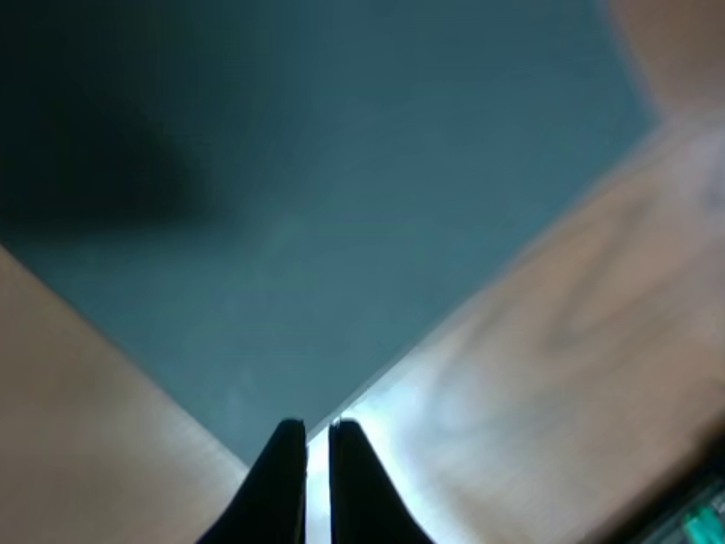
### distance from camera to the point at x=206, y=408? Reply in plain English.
The camera is 15.7 centimeters from the point at x=206, y=408.

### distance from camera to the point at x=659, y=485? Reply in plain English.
The camera is 36.8 centimeters from the point at x=659, y=485.

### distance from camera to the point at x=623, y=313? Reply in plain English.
The camera is 32.3 centimeters from the point at x=623, y=313.

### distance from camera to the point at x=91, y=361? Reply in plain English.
The camera is 21.8 centimeters from the point at x=91, y=361.

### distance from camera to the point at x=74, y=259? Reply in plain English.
The camera is 13.5 centimeters from the point at x=74, y=259.

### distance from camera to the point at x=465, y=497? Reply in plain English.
The camera is 31.1 centimeters from the point at x=465, y=497.

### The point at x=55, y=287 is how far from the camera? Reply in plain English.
It's 13.5 centimeters away.

